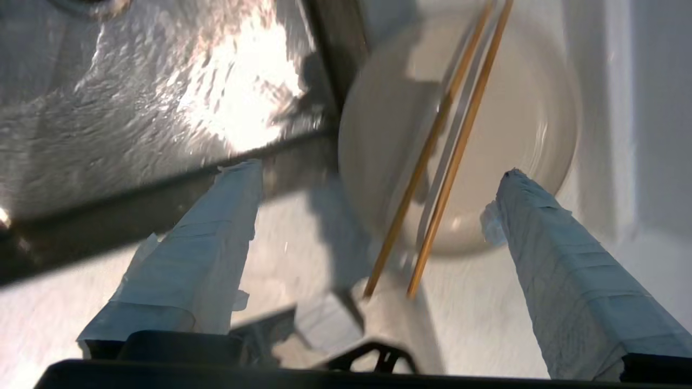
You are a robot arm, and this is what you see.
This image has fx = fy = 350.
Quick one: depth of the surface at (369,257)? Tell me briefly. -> Seen from the camera, the surface at (369,257) lies at a depth of 12.6 inches.
